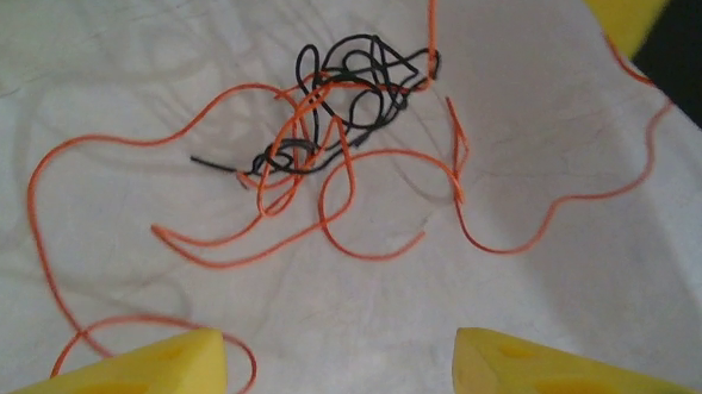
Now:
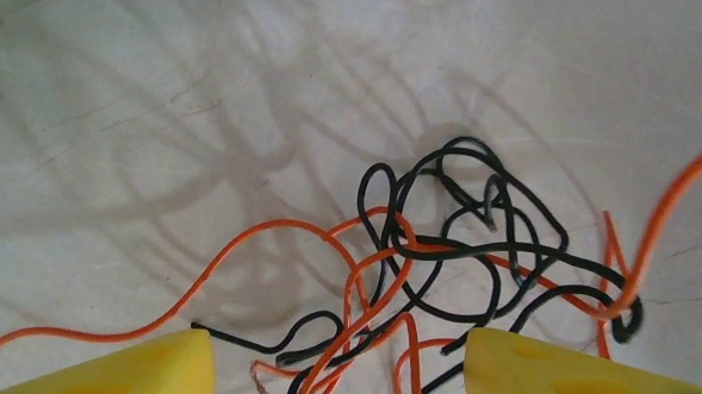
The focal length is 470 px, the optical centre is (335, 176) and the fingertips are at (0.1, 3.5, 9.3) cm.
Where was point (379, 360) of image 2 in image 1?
[309, 197]
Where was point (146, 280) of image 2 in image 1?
[156, 121]
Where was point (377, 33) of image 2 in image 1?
out of view
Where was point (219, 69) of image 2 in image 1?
out of view
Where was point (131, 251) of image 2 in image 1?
[147, 102]
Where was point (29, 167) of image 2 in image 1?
[82, 38]
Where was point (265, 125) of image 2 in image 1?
[235, 29]
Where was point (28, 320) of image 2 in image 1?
[77, 135]
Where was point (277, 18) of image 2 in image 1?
out of view
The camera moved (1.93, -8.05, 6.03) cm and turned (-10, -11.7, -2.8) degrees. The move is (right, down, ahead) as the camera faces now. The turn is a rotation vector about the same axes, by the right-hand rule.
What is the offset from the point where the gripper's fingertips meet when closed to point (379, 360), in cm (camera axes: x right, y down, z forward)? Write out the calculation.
Match in image 1: (309, 197)
Lens distortion: small
Corrected for the turn = (309, 197) rotated by (10, 11.7, 2.8) degrees = (407, 115)
Disparity in y = 115 - 360 = -245 px
Pixels from centre = 115 - 176 = -61 px
Depth = (focal length * move down - pixels from centre * move ahead) / disparity = (470 * (-8.05) - (-61) * 6.03) / (-245) = (-3783.5 - (-367.83)) / (-245) = -3415.67 / (-245) = 13.9 cm
Right of the camera = (x - centre x) * depth / focal length = (379 - 335) * 13.9 / 470 = 1.3 cm
Down from the camera = (y - centre y) * depth / focal length = (360 - 176) * 13.9 / 470 = 5.4 cm
From the fingertips = (right, down, depth) - fingertips = (1.3, 5.4, 13.9) - (0.1, 3.5, 9.3) = (1.2, 1.9, 4.6) cm
Is that point where the fingertips would close? no
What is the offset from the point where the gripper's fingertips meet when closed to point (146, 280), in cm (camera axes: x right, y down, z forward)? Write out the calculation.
Match in image 1: (156, 121)
Lens distortion: small
Corrected for the turn = (156, 121) rotated by (10, 11.7, 2.8) degrees = (260, 34)
Disparity in y = 34 - 280 = -246 px
Pixels from centre = 34 - 176 = -142 px
Depth = (focal length * move down - pixels from centre * move ahead) / disparity = (470 * (-8.05) - (-142) * 6.03) / (-246) = (-3783.5 - (-856.26)) / (-246) = -2927.24 / (-246) = 11.9 cm
Right of the camera = (x - centre x) * depth / focal length = (146 - 335) * 11.9 / 470 = -4.8 cm
Down from the camera = (y - centre y) * depth / focal length = (280 - 176) * 11.9 / 470 = 2.6 cm
From the fingertips = (right, down, depth) - fingertips = (-4.8, 2.6, 11.9) - (0.1, 3.5, 9.3) = (-4.9, -0.9, 2.6) cm
Is that point where the fingertips would close? no
